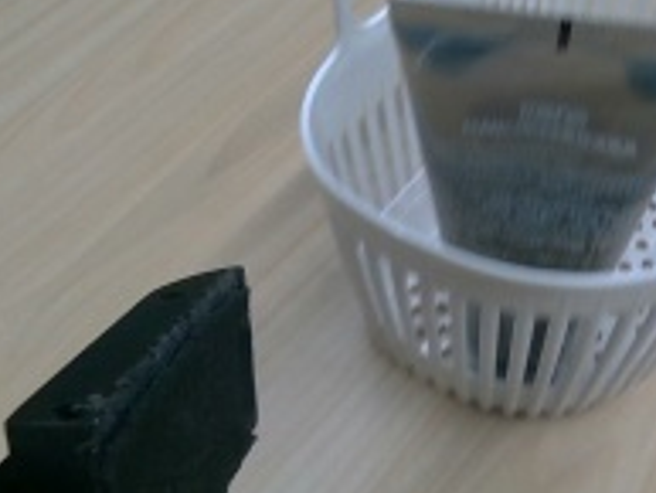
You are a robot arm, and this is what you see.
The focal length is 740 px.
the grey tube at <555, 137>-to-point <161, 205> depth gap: 6.3 inches
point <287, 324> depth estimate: 10.4 inches
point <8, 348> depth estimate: 10.9 inches
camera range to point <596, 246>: 6.5 inches
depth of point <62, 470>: 2.7 inches
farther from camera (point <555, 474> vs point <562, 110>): point <555, 474>
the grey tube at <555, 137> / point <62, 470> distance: 4.3 inches
